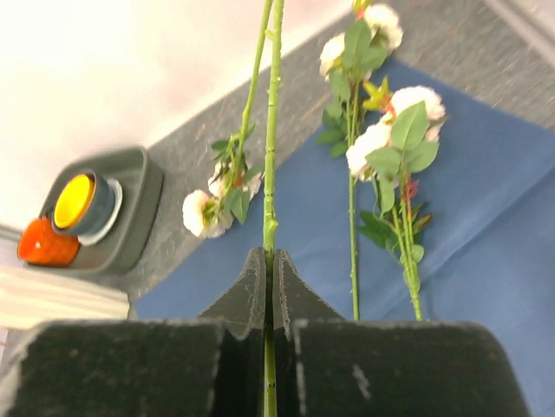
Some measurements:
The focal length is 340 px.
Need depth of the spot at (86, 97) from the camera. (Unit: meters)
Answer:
around 0.66 meters
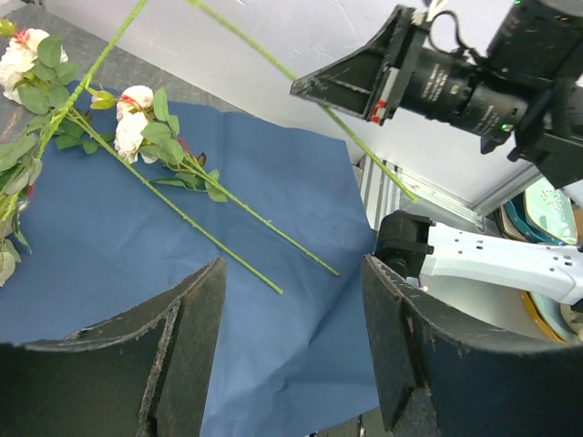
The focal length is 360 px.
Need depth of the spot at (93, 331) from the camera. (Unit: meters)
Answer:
around 0.08 meters
